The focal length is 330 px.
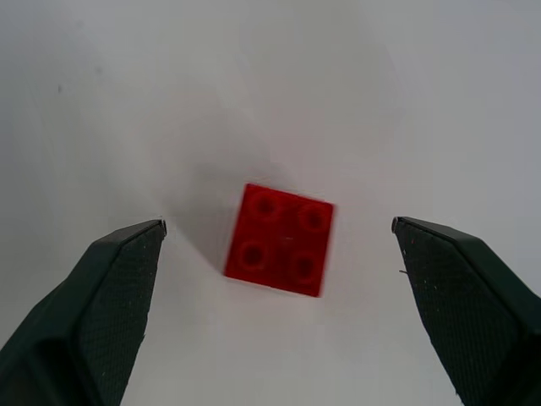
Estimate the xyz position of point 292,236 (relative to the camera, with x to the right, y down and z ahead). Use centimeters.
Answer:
(0.9, 1.2, 11.2)

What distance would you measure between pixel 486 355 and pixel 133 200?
0.423ft

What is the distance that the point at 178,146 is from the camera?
15.1cm

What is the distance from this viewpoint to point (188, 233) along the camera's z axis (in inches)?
5.34

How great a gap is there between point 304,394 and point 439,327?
67 mm

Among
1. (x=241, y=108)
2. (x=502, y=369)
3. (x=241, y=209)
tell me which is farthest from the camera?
(x=241, y=108)

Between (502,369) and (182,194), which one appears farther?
(182,194)

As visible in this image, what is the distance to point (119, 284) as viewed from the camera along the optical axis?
7.2 centimetres

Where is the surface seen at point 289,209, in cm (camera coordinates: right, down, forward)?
(0.8, 0.3, 11.5)

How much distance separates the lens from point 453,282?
0.073m

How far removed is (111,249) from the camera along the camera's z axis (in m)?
0.073

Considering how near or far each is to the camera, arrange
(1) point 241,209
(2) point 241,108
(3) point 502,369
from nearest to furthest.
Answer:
(3) point 502,369
(1) point 241,209
(2) point 241,108

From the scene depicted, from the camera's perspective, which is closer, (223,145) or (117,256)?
(117,256)

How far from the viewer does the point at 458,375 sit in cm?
7.1

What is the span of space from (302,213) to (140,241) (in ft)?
0.177

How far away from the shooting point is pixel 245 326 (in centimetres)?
12.4

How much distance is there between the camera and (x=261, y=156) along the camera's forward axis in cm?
15.2

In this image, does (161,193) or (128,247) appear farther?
(161,193)

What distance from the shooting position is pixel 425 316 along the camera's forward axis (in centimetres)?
8.6

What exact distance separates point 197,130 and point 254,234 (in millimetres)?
66

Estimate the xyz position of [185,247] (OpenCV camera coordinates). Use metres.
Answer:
(-0.032, 0.018, 0.133)

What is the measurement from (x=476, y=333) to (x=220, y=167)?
112 millimetres

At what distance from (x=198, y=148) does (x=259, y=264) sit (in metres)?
0.067
